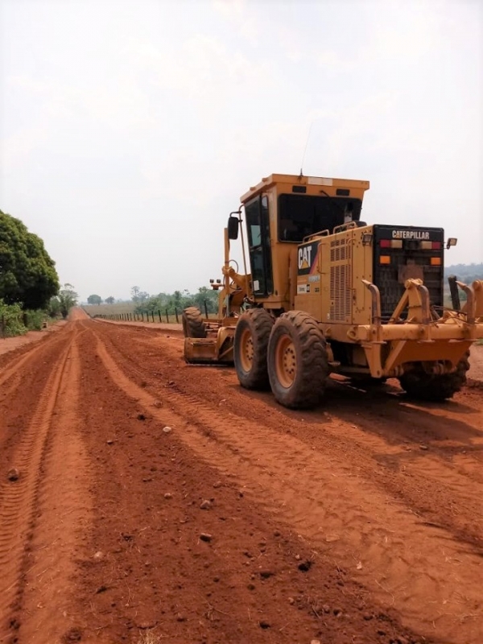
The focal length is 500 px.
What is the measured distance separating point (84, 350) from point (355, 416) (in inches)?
478

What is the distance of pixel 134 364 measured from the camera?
39.1 ft

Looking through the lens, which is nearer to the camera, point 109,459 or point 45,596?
point 45,596

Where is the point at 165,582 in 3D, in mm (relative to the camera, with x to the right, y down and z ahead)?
(-425, 1455, 2805)

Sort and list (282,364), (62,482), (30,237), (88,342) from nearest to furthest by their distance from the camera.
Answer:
(62,482), (282,364), (88,342), (30,237)

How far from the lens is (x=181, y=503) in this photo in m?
3.79

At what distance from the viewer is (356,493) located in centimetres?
387

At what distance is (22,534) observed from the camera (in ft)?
11.6

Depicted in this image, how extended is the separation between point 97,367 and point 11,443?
598 cm

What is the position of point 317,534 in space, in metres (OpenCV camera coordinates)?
(0.49, 1.38, 3.26)

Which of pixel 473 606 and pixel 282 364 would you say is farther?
pixel 282 364

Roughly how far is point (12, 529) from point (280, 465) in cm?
220

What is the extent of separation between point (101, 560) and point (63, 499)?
1.13 meters

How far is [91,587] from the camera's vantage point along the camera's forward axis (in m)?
2.79

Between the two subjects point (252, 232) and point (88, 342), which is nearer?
point (252, 232)

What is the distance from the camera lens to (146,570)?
115 inches

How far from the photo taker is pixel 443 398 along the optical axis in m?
7.23

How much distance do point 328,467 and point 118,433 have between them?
2542 millimetres

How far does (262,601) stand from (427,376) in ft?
17.1

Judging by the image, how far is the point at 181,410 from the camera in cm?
664

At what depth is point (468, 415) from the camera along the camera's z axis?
21.1ft

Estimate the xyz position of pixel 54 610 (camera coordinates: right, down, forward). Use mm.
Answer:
(-979, 1509, 2625)

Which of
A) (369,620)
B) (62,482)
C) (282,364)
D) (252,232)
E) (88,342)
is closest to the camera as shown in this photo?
(369,620)
